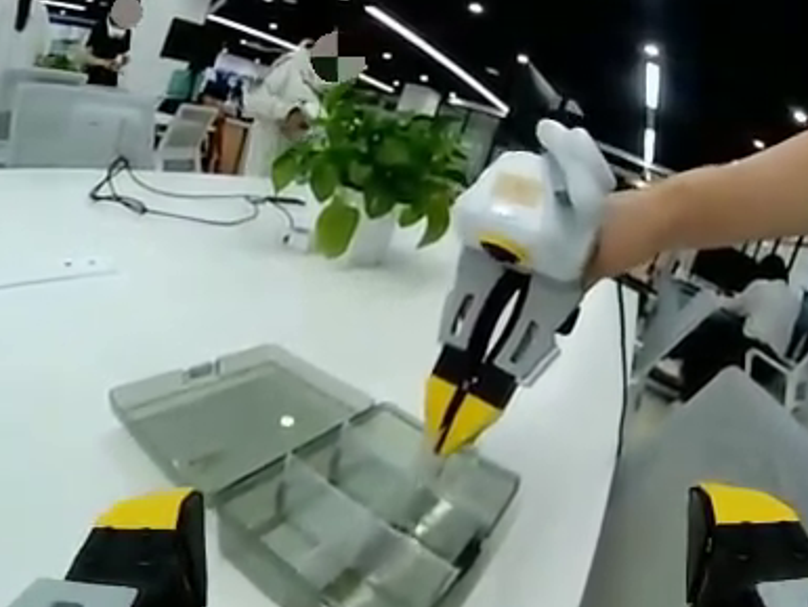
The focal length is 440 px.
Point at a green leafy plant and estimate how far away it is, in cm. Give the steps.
Pixel: (370, 156)
Edges: (337, 258), (393, 112)
Span in pixels = √((393 − 337)² + (258 − 112)²) = 156 px
Physical span ≈ 26.1 cm
Distance = focal length × physical span ÷ span in pixels = 440 × 26.1 ÷ 156 = 73.6 cm
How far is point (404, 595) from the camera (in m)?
0.21
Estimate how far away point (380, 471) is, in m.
0.31
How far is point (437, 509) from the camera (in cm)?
28.7
